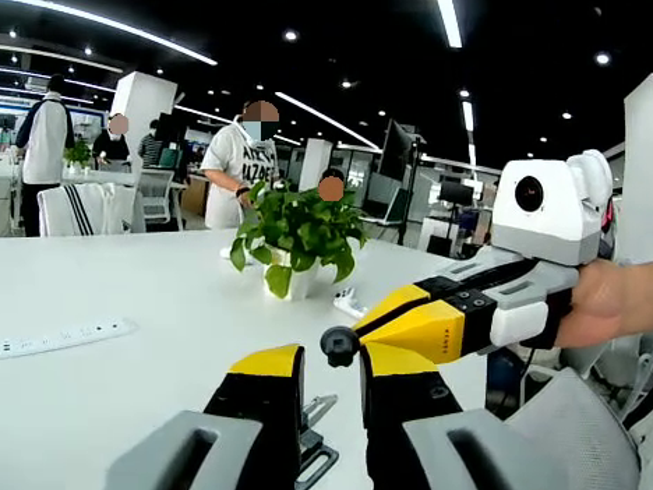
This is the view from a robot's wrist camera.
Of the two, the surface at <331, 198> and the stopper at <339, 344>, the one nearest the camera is the stopper at <339, 344>.
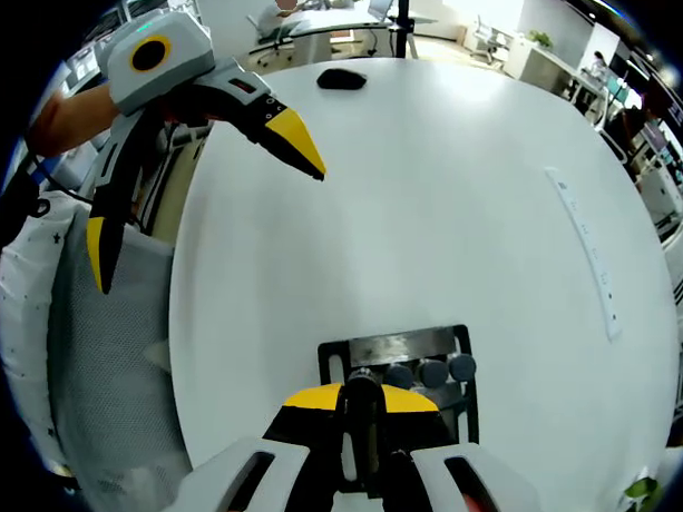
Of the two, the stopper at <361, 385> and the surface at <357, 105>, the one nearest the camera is the stopper at <361, 385>.
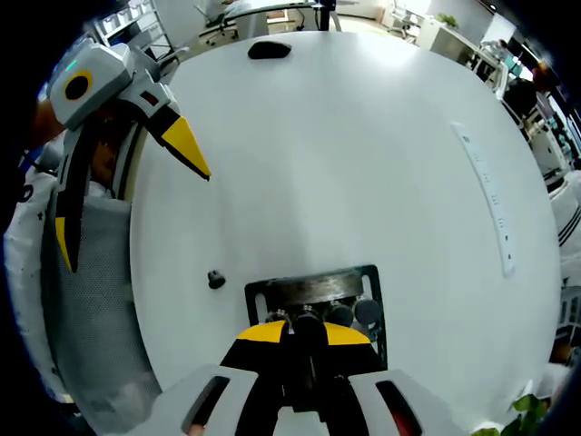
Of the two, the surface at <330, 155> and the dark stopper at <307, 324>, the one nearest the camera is the dark stopper at <307, 324>.
